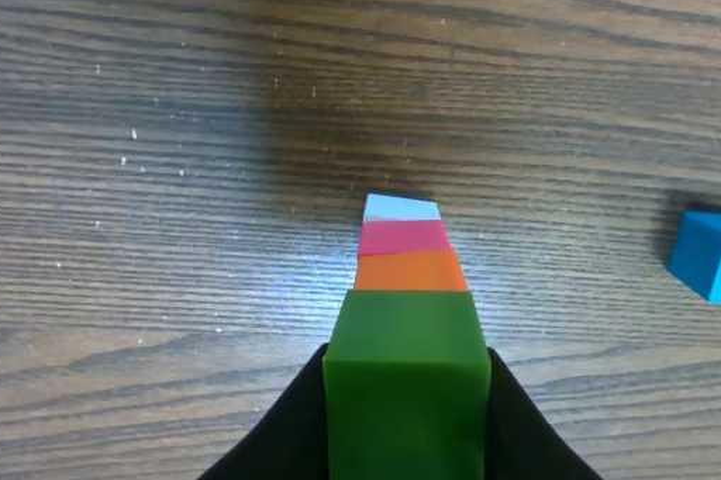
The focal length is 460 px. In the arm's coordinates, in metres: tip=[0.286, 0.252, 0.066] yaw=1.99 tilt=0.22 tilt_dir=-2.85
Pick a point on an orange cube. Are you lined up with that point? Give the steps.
Orange cube: at (407, 270)
Going straight down, the gripper lands at: (406, 373)
Gap right in the image ≈ 0.001 m
Gap up in the image ≈ 0.018 m
Image right, in the arm's axes = (cos(yaw), sin(yaw)) = (cos(1.99), sin(1.99)) = (-0.407, 0.913)
Image up, in the arm's axes = (-sin(yaw), cos(yaw)) = (-0.913, -0.407)
Move = gap right × image right + gap up × image up = 0.001 × (-0.407, 0.913) + 0.018 × (-0.913, -0.407) = (-0.017, -0.006) m
New position = tip + move = (0.286, 0.252) + (-0.017, -0.006) = (0.269, 0.246) m
Distance to move = √((-0.017)² + (-0.006)²) = 0.018 m
Lined up (within 0.02 m)? 0.018 < 0.02, so yes
